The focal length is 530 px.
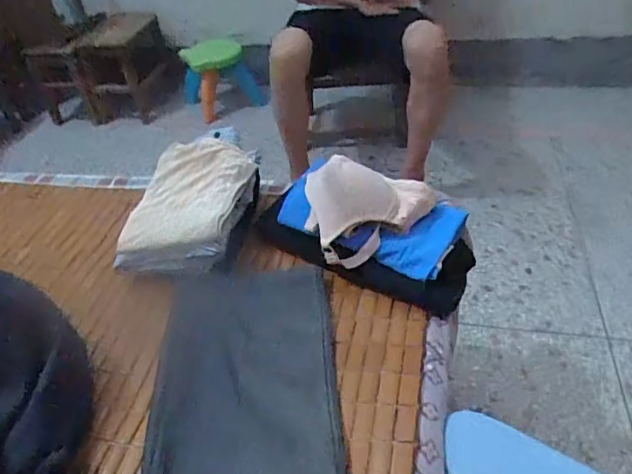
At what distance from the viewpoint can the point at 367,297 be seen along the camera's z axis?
686 millimetres

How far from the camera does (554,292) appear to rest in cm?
125.3

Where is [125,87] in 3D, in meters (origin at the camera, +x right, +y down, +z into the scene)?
(-0.748, -0.588, 2.075)

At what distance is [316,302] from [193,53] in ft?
5.14

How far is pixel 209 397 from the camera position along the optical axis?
1.984 feet

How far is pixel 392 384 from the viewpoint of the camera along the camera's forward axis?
578 mm

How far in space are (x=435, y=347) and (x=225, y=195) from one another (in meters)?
0.36

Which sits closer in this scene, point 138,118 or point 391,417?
point 391,417

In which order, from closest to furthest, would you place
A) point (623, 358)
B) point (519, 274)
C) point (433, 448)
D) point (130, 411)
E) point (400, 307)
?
point (433, 448) < point (130, 411) < point (400, 307) < point (623, 358) < point (519, 274)

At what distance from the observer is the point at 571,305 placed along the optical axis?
47.91 inches

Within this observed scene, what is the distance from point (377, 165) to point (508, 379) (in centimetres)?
113.9

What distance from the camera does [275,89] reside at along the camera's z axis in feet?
5.91

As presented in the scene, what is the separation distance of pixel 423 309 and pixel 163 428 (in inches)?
13.34

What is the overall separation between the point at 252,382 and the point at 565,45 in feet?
5.42

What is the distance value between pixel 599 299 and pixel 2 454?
1.19 metres

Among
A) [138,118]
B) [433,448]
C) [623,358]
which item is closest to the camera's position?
[433,448]

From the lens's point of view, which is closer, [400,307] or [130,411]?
[130,411]

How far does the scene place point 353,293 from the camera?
0.69 m

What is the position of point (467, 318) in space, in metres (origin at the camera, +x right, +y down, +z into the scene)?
(0.352, 0.189, 1.225)

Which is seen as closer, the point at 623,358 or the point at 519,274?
the point at 623,358

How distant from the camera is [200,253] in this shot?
0.70 meters

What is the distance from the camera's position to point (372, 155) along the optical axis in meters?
2.01

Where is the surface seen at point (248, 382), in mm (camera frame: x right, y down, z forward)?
(-80, 170, 618)
